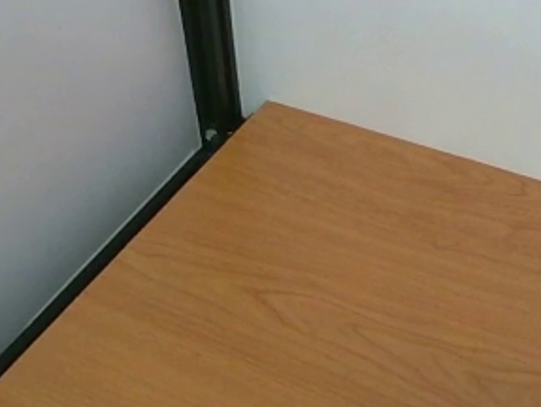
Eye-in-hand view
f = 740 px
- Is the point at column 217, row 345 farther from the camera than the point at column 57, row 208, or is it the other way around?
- The point at column 57, row 208
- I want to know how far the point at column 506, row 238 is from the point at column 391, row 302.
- 4 inches
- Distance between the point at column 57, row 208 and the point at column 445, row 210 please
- 11 inches
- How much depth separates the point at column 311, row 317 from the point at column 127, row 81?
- 4 inches
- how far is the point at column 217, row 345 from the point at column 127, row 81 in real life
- 9 inches
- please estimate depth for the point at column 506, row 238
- 20 inches
